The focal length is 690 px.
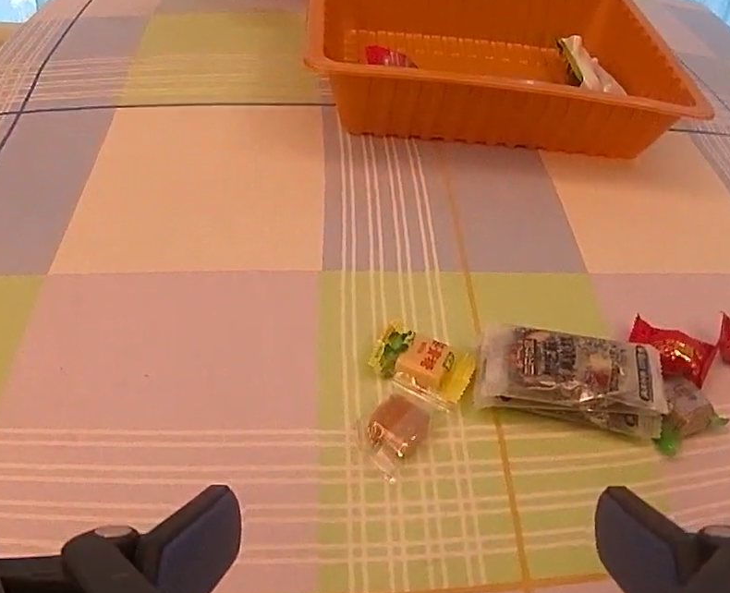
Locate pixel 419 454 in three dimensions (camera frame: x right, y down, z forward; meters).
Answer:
(0.022, 0.065, 0.279)

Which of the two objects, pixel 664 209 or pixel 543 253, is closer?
pixel 543 253

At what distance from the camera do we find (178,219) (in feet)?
1.230

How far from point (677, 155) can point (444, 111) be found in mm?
194

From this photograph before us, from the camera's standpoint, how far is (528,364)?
0.291 meters

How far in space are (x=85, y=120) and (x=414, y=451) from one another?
33.0 cm

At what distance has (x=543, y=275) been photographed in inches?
14.42

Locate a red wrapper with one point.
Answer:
(390, 57)

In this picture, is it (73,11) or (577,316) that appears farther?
(73,11)

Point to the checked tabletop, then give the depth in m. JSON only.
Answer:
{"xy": [180, 227], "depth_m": 0.370}

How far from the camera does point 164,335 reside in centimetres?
31.4

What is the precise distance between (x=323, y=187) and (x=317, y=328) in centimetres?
11.3

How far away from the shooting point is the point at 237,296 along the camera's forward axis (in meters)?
0.336

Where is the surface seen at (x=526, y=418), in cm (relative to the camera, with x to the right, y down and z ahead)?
(7.1, 5.4, 29.5)

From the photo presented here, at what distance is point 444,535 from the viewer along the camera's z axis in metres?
0.253

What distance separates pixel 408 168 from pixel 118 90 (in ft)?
0.745

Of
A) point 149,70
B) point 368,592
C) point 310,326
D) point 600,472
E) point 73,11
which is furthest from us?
point 73,11

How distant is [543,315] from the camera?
0.344 metres

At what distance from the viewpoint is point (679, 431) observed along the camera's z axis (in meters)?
0.283
